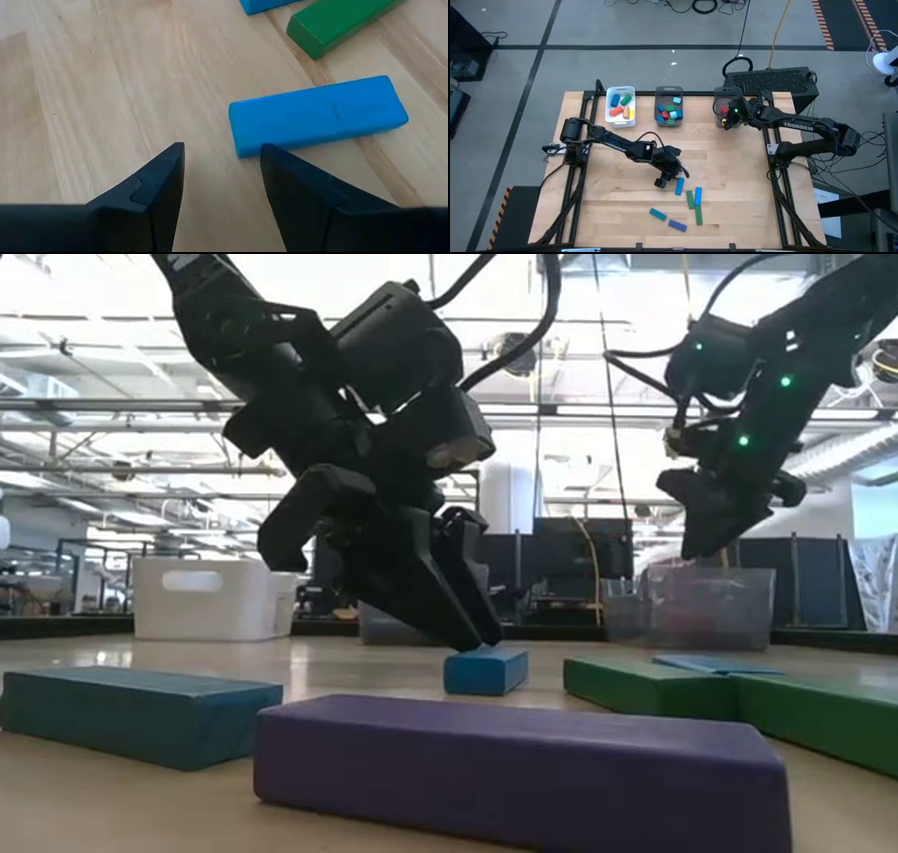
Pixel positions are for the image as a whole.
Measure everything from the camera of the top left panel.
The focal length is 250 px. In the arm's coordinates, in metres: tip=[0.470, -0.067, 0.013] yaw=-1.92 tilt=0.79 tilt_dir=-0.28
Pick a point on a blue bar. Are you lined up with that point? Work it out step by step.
Blue bar: pixel (319, 115)
Spot straight below the gripper: (223, 165)
Offset right in the picture ≈ 0.043 m
Offset up in the picture ≈ 0.018 m
Picture right, in the arm's axes = (cos(yaw), sin(yaw)) = (cos(-1.92), sin(-1.92)) = (-0.342, -0.940)
Picture up, in the arm's axes = (-sin(yaw), cos(yaw)) = (0.940, -0.342)
Move = offset right × picture right + offset up × picture up = 0.043 × (-0.342, -0.940) + 0.018 × (0.940, -0.342) = (0.002, -0.047) m
Goal = tip + move = (0.470, -0.067) + (0.002, -0.047) = (0.472, -0.114) m
Length of the move = √(0.002² + (-0.047)²) = 0.047 m
Lined up (within 0.02 m)? 0.047 ≥ 0.02, so no
